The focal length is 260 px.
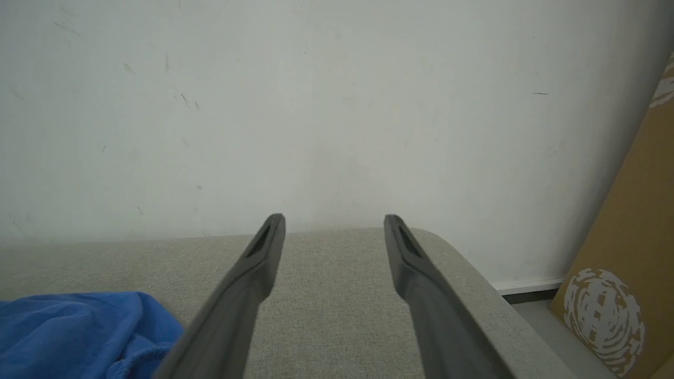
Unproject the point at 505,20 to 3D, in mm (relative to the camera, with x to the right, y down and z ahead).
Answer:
(286, -283, 421)

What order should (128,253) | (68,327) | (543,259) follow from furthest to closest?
(543,259) > (128,253) > (68,327)

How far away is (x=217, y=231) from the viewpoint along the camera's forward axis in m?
0.52

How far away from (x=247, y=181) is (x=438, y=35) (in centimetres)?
42.0

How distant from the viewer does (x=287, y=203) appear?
19.98 inches

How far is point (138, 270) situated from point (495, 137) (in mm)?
635

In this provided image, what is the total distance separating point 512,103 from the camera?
1.576ft

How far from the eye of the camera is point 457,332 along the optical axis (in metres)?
0.06

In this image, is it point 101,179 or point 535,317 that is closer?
point 101,179

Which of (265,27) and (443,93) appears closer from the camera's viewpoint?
(265,27)

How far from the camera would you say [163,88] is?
408 millimetres

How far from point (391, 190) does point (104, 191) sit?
1.780 ft

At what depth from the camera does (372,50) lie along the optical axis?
0.42 meters

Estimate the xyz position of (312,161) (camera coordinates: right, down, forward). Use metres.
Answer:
(-0.044, -0.051, 0.483)

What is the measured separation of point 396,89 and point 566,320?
731mm

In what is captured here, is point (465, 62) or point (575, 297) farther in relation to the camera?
point (575, 297)

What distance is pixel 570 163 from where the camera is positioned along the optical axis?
0.54 m

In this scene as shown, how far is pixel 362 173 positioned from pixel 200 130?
298mm

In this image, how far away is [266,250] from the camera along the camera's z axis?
81 millimetres

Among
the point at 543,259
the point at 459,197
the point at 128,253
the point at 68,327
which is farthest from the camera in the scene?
the point at 543,259

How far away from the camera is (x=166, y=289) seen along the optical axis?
303 mm

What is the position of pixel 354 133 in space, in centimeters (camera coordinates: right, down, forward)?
(3.4, -10.0, 47.1)

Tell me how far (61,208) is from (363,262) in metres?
0.57
